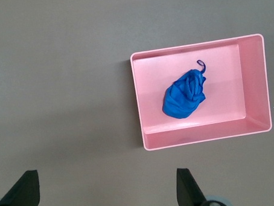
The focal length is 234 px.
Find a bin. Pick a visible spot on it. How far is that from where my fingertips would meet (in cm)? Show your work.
Where the fingertips would meet: at (108, 173), depth ~ 16.4 cm
Bin: at (254, 81), depth ~ 60.7 cm
Ahead = object depth - fingertip depth = 60.7 - 16.4 = 44.3 cm
Right of the fingertips ~ 35.5 cm
Down from the fingertips ~ -7.7 cm
Total distance = sqrt(ahead**2 + right**2 + down**2) = sqrt(44.3**2 + 35.5**2 + (-7.7)**2) = 57.3 cm
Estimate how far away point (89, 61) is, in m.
0.65
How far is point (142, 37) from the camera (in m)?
0.64
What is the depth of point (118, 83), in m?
0.66
